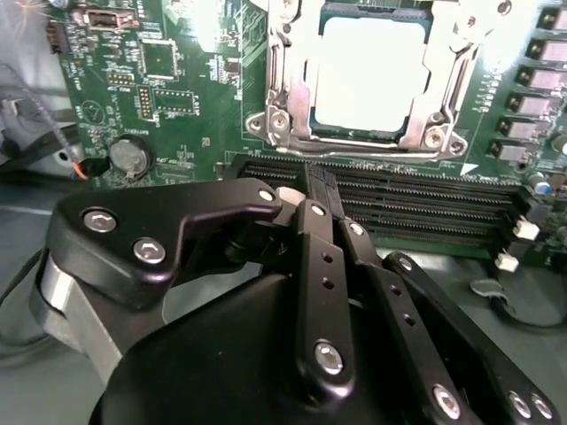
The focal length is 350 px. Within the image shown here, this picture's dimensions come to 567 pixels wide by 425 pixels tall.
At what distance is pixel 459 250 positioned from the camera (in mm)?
191

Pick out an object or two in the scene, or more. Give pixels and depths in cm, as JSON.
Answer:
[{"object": "coin cell battery", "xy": [130, 156], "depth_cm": 18.1}]

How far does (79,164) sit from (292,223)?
5.00 inches

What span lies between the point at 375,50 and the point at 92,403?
16.5 cm

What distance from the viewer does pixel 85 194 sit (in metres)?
0.08

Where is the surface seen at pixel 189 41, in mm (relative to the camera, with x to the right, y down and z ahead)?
(-41, -74, 152)

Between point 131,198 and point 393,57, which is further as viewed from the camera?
point 393,57

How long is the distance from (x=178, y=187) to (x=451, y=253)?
0.520 feet

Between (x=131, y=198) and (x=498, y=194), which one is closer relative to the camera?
(x=131, y=198)

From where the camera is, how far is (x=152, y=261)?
0.07 m

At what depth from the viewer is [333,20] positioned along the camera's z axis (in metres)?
0.13

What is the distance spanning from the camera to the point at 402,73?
140 mm

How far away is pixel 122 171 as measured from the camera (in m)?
0.19

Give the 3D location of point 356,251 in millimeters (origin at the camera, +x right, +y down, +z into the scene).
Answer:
(24, 13, 112)

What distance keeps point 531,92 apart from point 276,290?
0.14 m

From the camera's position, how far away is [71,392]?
0.399 ft

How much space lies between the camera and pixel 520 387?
0.268 ft

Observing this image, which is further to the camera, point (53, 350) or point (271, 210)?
point (53, 350)
